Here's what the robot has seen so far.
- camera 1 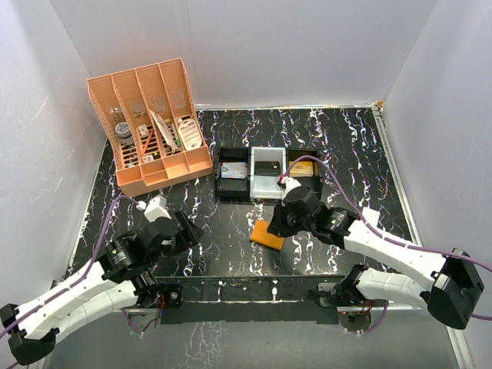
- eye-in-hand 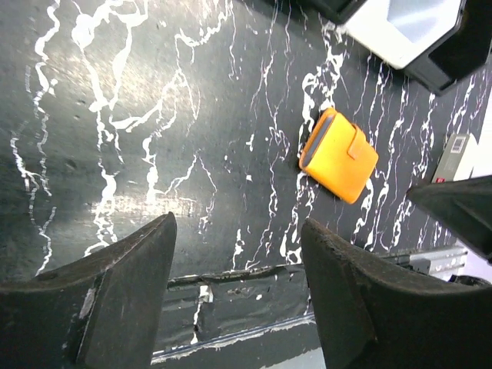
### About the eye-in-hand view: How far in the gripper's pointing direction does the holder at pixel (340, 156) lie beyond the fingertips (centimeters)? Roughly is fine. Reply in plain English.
16 centimetres or so.

